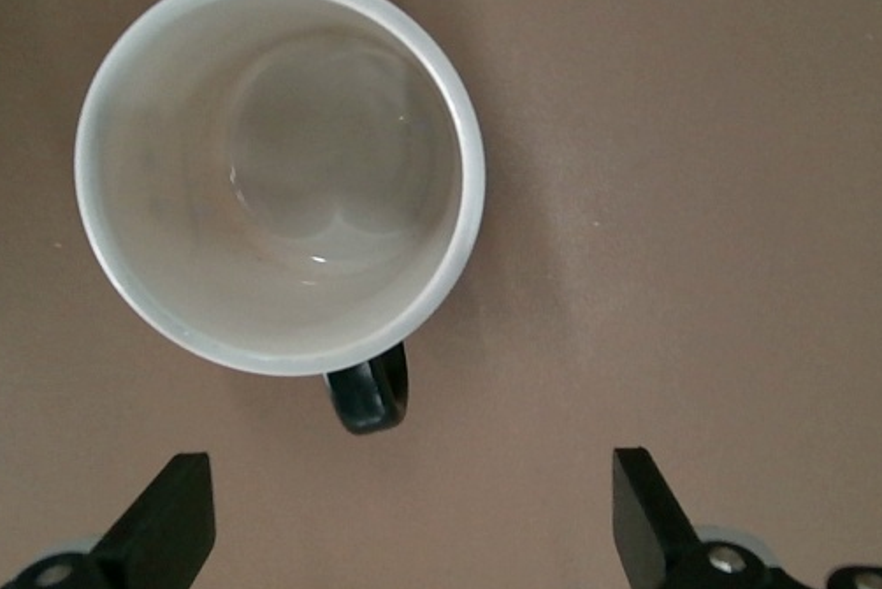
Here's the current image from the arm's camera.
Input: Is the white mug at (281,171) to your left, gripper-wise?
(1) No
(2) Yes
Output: 2
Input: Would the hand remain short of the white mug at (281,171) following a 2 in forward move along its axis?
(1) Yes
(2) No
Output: 1
